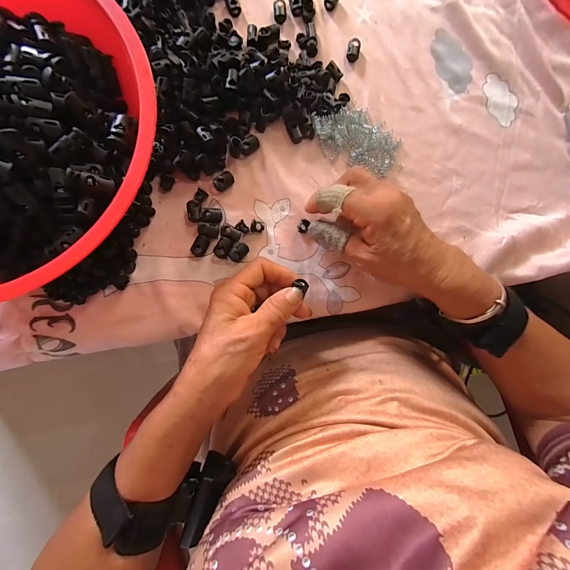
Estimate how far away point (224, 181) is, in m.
0.270
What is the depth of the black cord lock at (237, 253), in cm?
27.1
